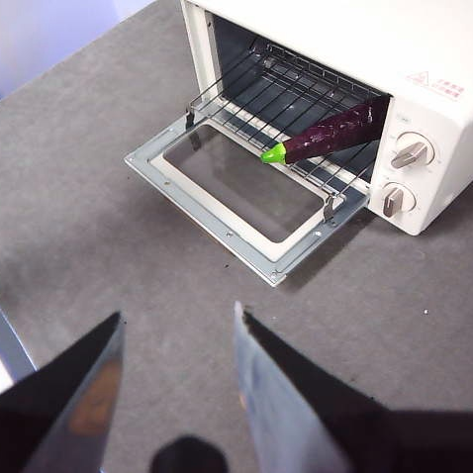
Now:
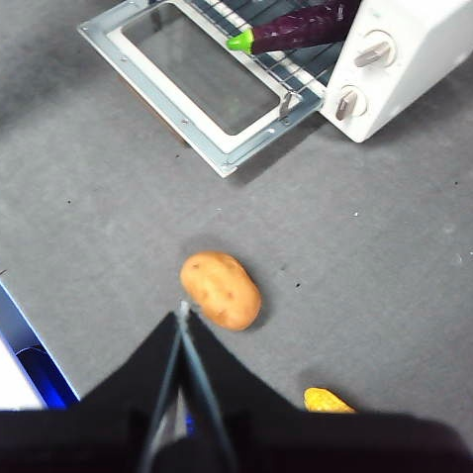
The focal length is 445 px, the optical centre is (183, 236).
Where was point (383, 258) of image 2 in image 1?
[465, 360]
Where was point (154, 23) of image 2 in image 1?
[194, 143]
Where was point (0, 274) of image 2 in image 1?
hidden
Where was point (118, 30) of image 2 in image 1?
[160, 156]
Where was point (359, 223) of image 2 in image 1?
[431, 321]
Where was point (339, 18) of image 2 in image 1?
[370, 120]
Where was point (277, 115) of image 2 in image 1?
[322, 217]
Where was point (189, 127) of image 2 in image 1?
[234, 239]
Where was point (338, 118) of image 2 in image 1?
[387, 215]
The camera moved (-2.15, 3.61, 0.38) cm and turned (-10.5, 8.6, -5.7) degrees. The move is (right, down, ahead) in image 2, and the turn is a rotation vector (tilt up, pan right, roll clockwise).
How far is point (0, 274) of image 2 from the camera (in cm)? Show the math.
Same point in image 1: hidden, so can't triangulate
Depth by eye: about 49.5 cm
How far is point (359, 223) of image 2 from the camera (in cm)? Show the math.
Same point in image 1: (431, 321)
Lens distortion: small
Corrected for the turn = (431, 321) rotated by (10.5, -8.6, 5.7) degrees = (341, 254)
Disparity in y = 254 - 223 = 31 px
Pixels from centre = 254 - 236 = 18 px
Depth = (focal length * move down - pixels from centre * move ahead) / disparity = (445 * 3.61 - 18 * 0.38) / 31 = (1606.45 - 6.84) / 31 = 1599.61 / 31 = 51.6 cm
